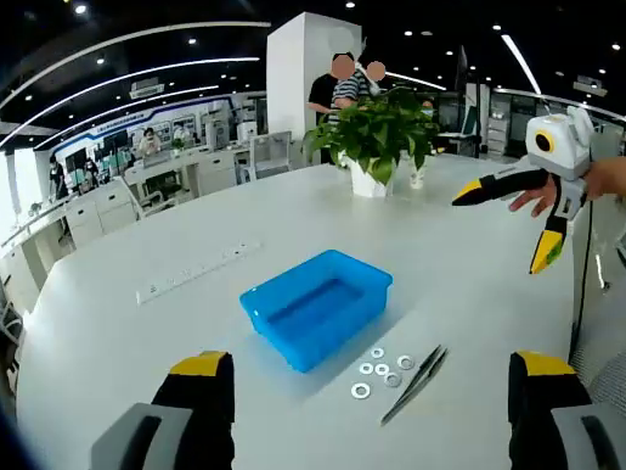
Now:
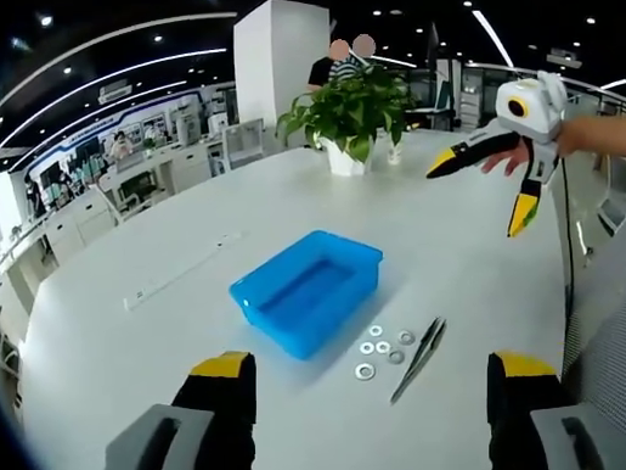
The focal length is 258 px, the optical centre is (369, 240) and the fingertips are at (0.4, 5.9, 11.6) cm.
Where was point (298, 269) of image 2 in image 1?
[309, 285]
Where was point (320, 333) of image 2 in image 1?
[323, 348]
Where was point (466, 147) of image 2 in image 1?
[493, 180]
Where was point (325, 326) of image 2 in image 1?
[328, 343]
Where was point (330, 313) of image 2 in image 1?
[334, 331]
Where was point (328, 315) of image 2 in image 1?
[333, 333]
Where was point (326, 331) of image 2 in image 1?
[329, 348]
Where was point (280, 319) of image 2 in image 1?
[286, 331]
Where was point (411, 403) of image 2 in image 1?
[405, 425]
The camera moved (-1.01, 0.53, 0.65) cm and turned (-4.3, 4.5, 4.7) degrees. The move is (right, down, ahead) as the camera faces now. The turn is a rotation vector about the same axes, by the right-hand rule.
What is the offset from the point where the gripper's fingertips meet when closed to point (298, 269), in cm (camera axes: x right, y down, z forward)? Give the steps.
Same point in image 1: (309, 285)
Lens distortion: small
Without the rotation = (309, 285) rotated by (4.3, -4.5, -4.7) degrees = (291, 272)
Shift in x = 291 - 298 = -7 px, too small to triangulate
Estimated depth ≈ 36.0 cm
Right of the camera ≈ -10.3 cm
Down from the camera ≈ 4.1 cm
From the fingertips = (right, down, depth) - fingertips = (-10.3, 4.1, 36.0) - (0.4, 5.9, 11.6) = (-10.7, -1.8, 24.4) cm
Would the fingertips close on that exact spot? no
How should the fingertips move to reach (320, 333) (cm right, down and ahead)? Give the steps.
Same point in image 1: (323, 348)
Lens distortion: small
Without the rotation = (323, 348) rotated by (4.3, -4.5, -4.7) degrees = (312, 332)
Shift in x = 312 - 320 = -8 px, too small to triangulate
Estimated depth ≈ 25.7 cm
Right of the camera ≈ -5.2 cm
Down from the camera ≈ 9.7 cm
From the fingertips = (right, down, depth) - fingertips = (-5.2, 9.7, 25.7) - (0.4, 5.9, 11.6) = (-5.6, 3.8, 14.1) cm
Would the fingertips close on that exact spot? no
